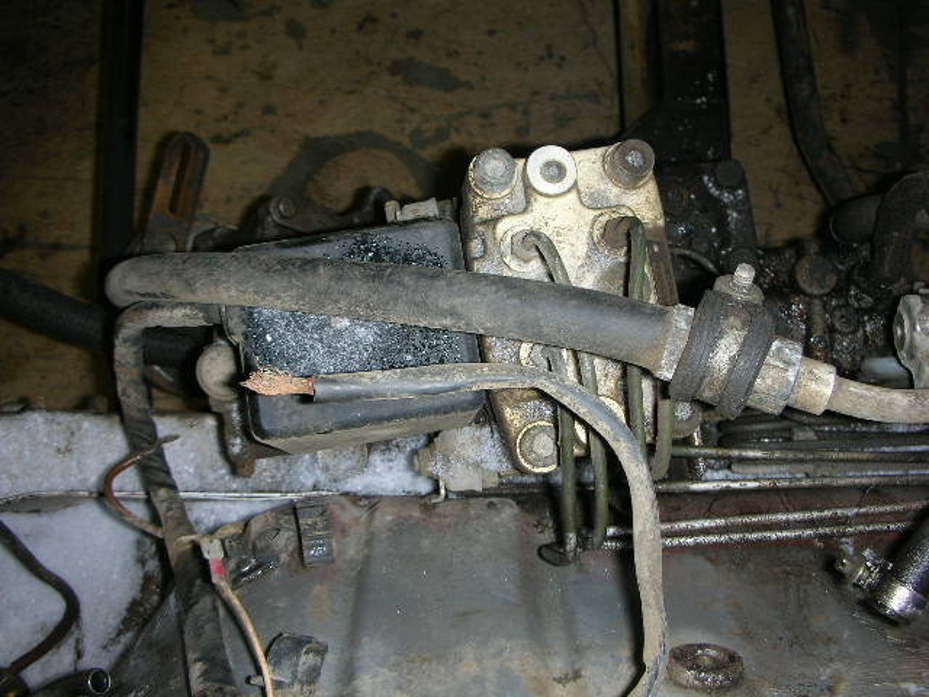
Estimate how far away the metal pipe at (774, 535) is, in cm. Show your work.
Edges: (602, 545), (906, 527)
Physical size ≈ 15.5 cm
Apparent size = √((906 - 602)² + (545 - 527)²) = 305 px
Focal length ≈ 940 px
Distance from the camera = focal length × physical size / apparent size = 940 × 15.5 / 305 = 47.8 cm
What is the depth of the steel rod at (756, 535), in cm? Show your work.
Edges: (602, 545), (906, 527)
Physical size ≈ 15.5 cm
Apparent size = √((906 - 602)² + (545 - 527)²) = 305 px
Distance from the camera = focal length × physical size / apparent size = 940 × 15.5 / 305 = 47.8 cm
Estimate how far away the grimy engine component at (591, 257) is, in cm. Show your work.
Edges: (500, 148), (552, 471)
Physical size ≈ 14.2 cm
Apparent size = √((552 - 500)² + (471 - 148)²) = 327 px
Distance from the camera = focal length × physical size / apparent size = 940 × 14.2 / 327 = 40.8 cm
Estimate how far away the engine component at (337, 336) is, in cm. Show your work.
Edges: (242, 372), (475, 336)
Physical size ≈ 10.3 cm
Apparent size = √((475 - 242)² + (372 - 336)²) = 236 px
Distance from the camera = focal length × physical size / apparent size = 940 × 10.3 / 236 = 41.0 cm
